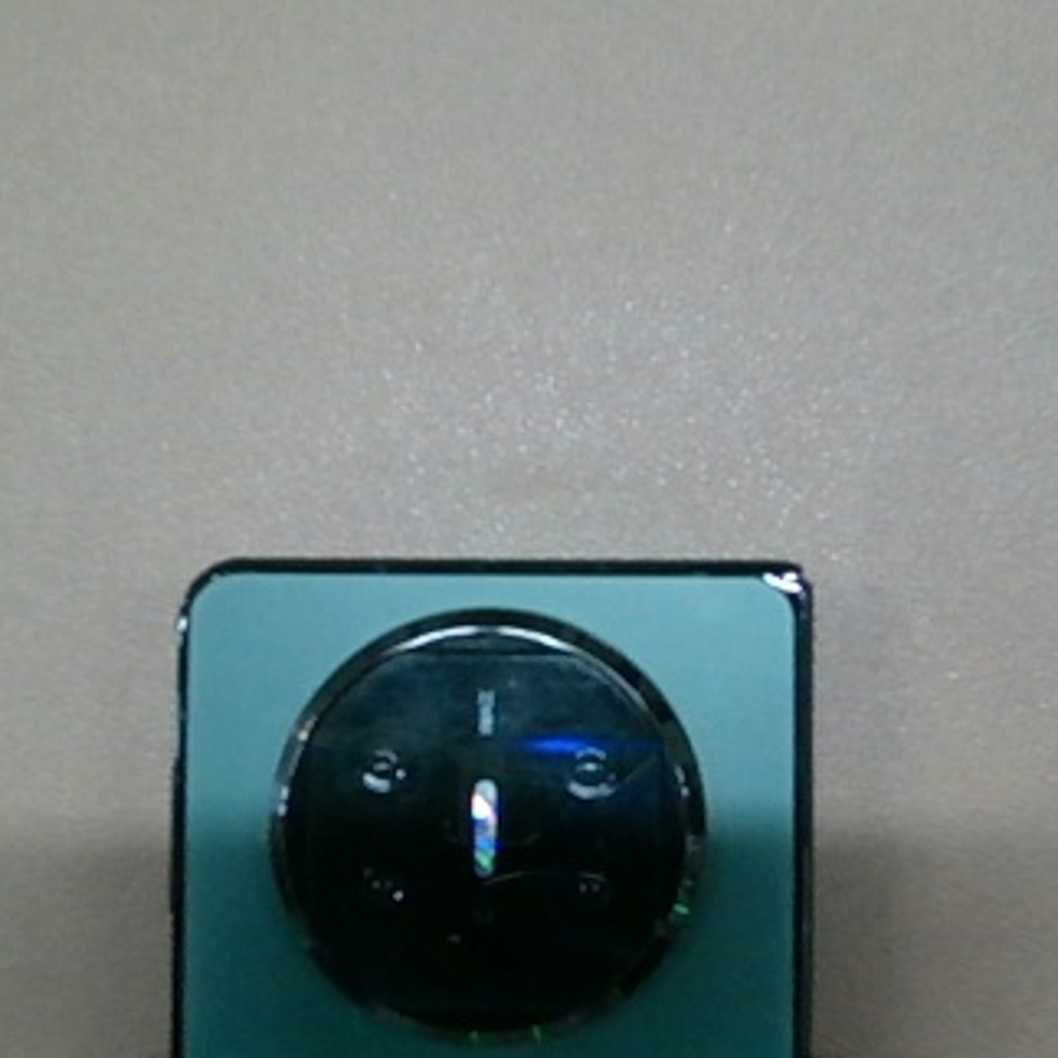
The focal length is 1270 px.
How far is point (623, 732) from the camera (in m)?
0.13
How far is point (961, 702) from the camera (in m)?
0.15
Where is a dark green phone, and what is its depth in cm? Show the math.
Pixel: (489, 800)
Edges: (178, 982), (804, 982)
Span in pixels = 804 - 178 = 626 px
Actual span ≈ 6.6 cm
Depth = focal length · actual span / span in pixels = 1270 · 6.6 / 626 = 13.4 cm
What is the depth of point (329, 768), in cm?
13.0
